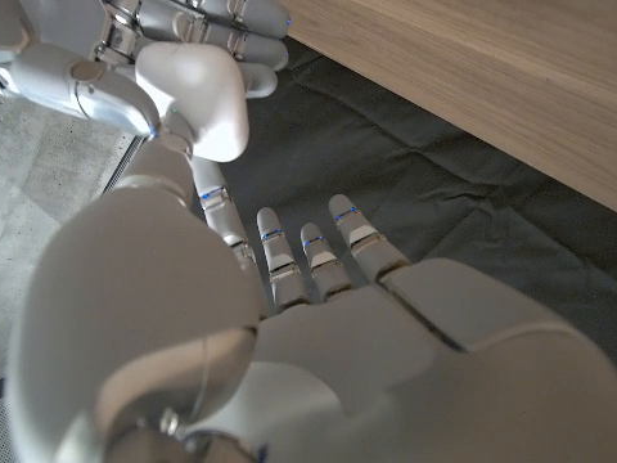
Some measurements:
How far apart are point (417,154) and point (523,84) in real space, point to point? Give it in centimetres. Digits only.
18.6
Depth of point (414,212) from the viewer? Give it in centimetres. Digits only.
47.7
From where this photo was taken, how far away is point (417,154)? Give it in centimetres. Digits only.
48.1
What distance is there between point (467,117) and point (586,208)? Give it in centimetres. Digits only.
16.9
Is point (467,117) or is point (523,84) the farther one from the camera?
point (467,117)
